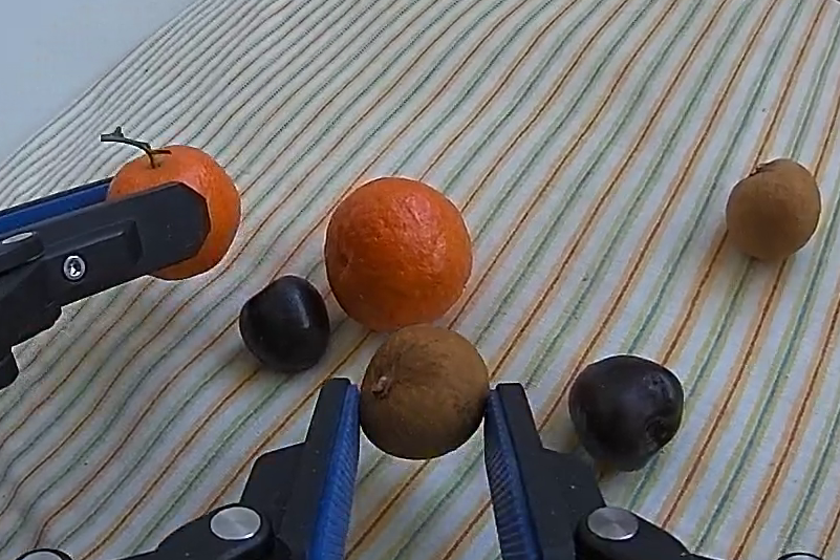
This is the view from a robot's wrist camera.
Q: How about the dark plum-like fruit at <284, 323>, does it exceed 1 cm across?
A: yep
Q: How about the small brown fruit at <424, 391>, does it exceed 4 cm across?
A: nope
Q: In this picture, how far from the camera is the small brown fruit at <424, 391> in cm? Roughly is fine. Digits only.
A: 11
Q: camera to the dark plum-like fruit at <284, 323> distance pls
(Unit: cm) Roughly is fine. Digits only.
A: 16
